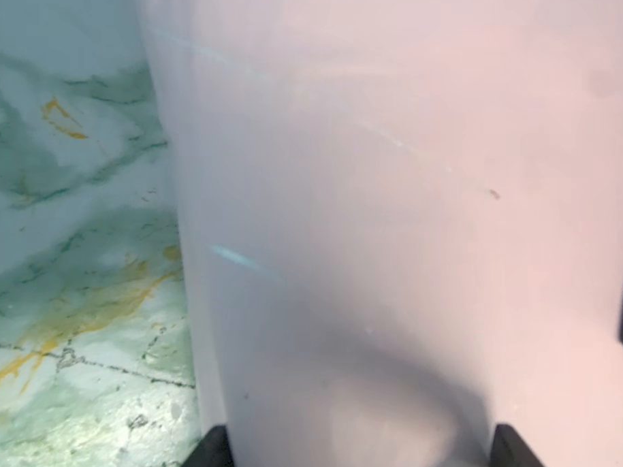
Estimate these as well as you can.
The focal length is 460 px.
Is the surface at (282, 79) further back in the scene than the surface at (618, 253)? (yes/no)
No.
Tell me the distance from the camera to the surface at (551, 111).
Approx. 8.6 centimeters.
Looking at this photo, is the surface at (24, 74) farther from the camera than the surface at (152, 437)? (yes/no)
No.
